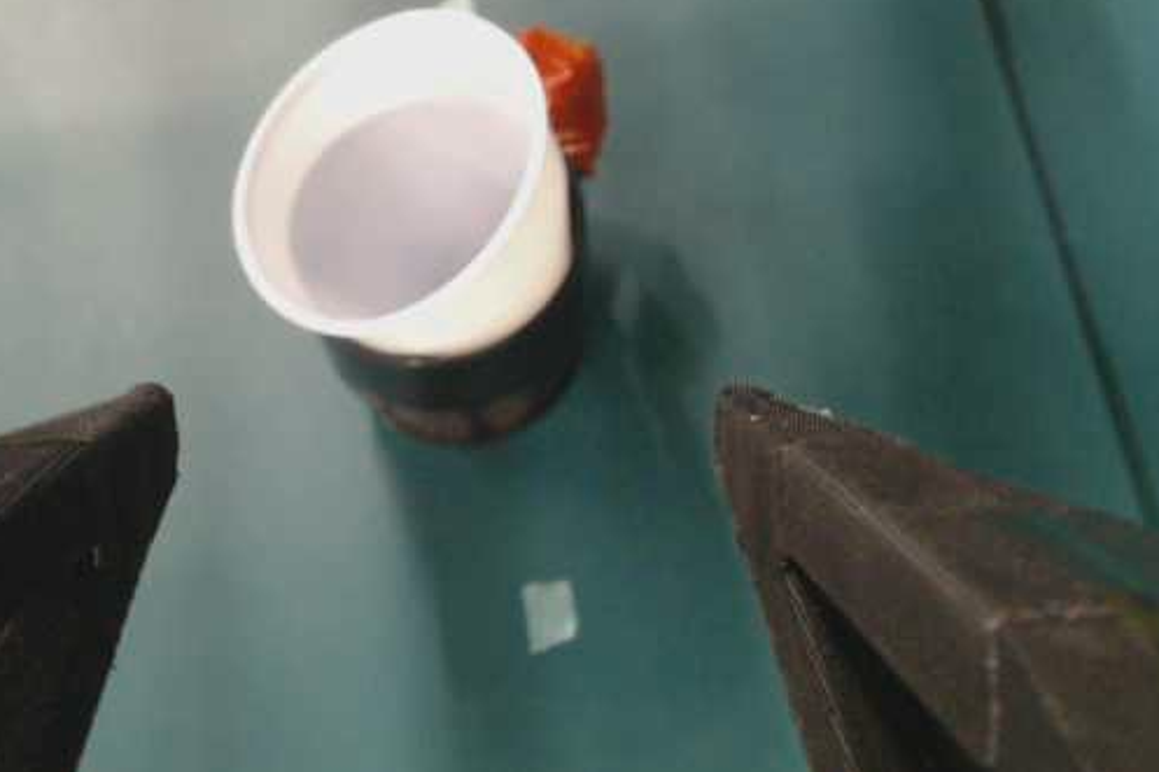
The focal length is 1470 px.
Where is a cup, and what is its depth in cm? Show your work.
Pixel: (406, 199)
Edge pixels: (347, 36), (477, 438)
Apparent span = sqrt((477 - 347)**2 + (438 - 36)**2) = 422 px
Physical span ~ 10.6 cm
Depth = focal length * physical span / apparent span = 1470 * 10.6 / 422 = 36.9 cm
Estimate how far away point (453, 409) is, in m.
0.362
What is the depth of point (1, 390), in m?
0.412
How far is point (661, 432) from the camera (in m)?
0.385
